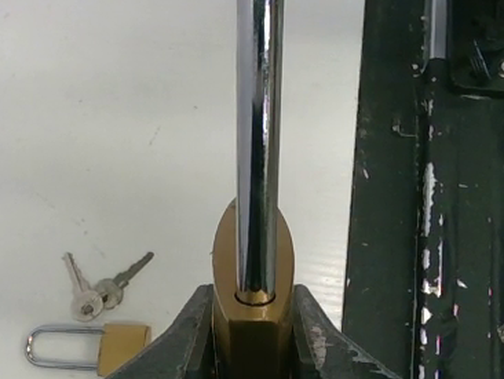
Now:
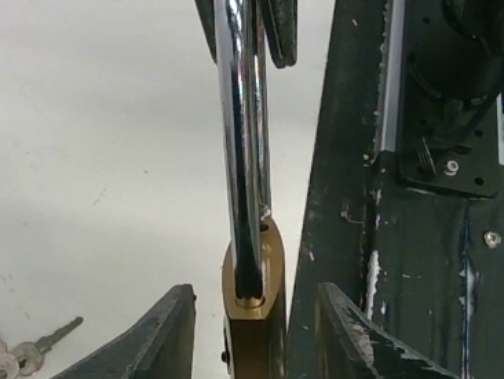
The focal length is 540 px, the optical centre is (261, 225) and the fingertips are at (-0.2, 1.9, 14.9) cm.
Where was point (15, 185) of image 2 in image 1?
[74, 133]
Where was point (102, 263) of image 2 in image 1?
[164, 200]
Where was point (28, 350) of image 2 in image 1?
[108, 286]
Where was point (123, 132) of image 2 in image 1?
[169, 69]
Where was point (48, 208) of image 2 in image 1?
[108, 152]
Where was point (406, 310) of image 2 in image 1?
[465, 220]
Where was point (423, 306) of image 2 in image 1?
[482, 215]
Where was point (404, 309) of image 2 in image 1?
[462, 219]
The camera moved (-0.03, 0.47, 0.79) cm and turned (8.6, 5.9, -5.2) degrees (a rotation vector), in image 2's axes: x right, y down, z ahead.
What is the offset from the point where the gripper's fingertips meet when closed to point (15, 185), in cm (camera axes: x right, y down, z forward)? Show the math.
Match in image 1: (74, 133)
Lens distortion: small
Without the rotation = (74, 133) rotated by (-8.6, -5.9, 5.2) degrees = (19, 193)
Shift in y = 193 - 185 = 8 px, too small to triangulate
Depth by eye ≈ 33.7 cm
Right of the camera = (x - centre x) × depth / focal length = (15 - 261) × 33.7 / 540 = -15.4 cm
Down from the camera = (y - centre y) × depth / focal length = (185 - 225) × 33.7 / 540 = -2.5 cm
Offset = (right, down, depth) - fingertips = (-15.4, -2.5, 33.7) - (-0.2, 1.9, 14.9) = (-15.2, -4.4, 18.8) cm
Between the fingers? no
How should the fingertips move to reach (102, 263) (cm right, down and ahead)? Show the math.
Match in image 1: (164, 200)
Lens distortion: small
Without the rotation = (164, 200) rotated by (-8.6, -5.9, 5.2) degrees = (104, 270)
Shift in y = 270 - 263 = 7 px, too small to triangulate
Depth by eye ≈ 32.1 cm
Right of the camera = (x - centre x) × depth / focal length = (102 - 261) × 32.1 / 540 = -9.5 cm
Down from the camera = (y - centre y) × depth / focal length = (263 - 225) × 32.1 / 540 = 2.3 cm
Offset = (right, down, depth) - fingertips = (-9.5, 2.3, 32.1) - (-0.2, 1.9, 14.9) = (-9.3, 0.4, 17.2) cm
Between the fingers? no
